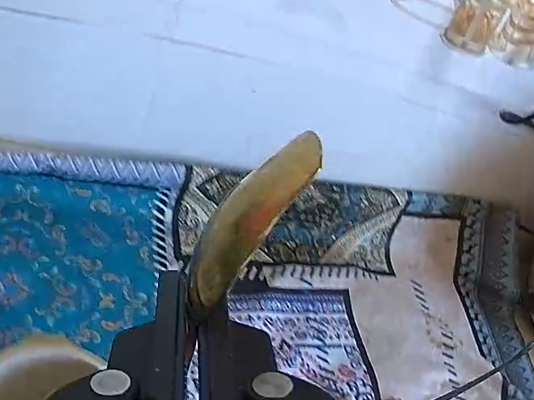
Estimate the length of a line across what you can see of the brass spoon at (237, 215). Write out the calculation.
Physical span ≈ 1.2 cm
Edges: (221, 203), (266, 236)
Span in pixels = √((266 - 221)² + (236 - 203)²) = 56 px
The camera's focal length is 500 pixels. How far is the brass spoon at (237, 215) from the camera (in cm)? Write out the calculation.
Distance = focal length × physical span / span in pixels = 500 × 1.2 / 56 = 10.7 cm
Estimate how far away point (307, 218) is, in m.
0.49
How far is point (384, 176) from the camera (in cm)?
48.0
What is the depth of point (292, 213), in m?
0.48
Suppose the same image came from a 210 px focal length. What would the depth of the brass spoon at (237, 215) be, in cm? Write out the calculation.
Distance = focal length × physical span / span in pixels = 210 × 1.2 / 56 = 4.5 cm
